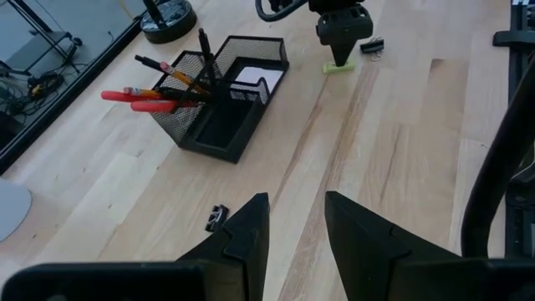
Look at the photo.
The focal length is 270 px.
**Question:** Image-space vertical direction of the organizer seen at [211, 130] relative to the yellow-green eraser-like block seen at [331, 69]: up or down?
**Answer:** down

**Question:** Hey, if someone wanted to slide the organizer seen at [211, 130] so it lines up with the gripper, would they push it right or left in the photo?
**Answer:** right

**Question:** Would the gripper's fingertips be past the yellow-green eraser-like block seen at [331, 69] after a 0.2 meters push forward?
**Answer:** nope

